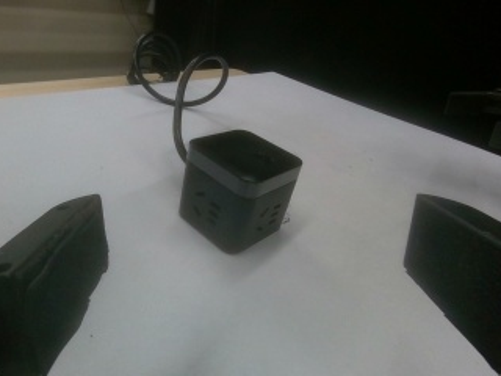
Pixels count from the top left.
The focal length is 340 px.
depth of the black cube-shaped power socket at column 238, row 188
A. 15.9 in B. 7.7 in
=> B.
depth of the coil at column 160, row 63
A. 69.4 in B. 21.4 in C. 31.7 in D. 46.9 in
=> B.
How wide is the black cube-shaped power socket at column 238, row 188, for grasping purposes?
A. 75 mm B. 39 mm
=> A.
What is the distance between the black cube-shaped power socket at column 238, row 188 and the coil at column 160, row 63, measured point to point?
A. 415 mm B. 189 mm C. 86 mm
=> A.
